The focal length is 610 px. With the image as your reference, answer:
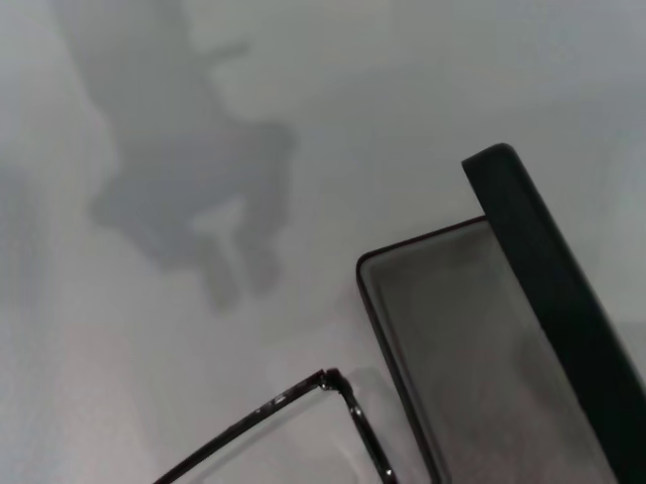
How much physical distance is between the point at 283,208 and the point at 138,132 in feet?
0.243

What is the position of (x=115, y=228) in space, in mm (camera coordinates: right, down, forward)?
(-90, -6, 257)

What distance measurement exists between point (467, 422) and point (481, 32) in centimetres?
17.5

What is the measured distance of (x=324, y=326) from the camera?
0.242 m

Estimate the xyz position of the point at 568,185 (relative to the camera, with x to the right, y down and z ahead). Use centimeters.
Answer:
(10.0, -2.5, 25.9)

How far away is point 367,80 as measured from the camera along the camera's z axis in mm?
280

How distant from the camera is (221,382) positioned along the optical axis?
0.235 m

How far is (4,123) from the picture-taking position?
0.275m

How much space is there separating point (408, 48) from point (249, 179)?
0.317 feet

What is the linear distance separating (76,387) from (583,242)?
0.208m

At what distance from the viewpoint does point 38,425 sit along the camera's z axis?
23.0 centimetres

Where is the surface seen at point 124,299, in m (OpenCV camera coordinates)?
(-0.082, 0.023, 0.247)

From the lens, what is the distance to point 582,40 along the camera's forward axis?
0.281m

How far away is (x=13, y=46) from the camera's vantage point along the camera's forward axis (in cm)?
28.6

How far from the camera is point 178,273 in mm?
251

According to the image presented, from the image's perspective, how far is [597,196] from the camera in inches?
10.10

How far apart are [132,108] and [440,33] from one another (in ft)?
0.475

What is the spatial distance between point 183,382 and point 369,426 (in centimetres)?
7.3
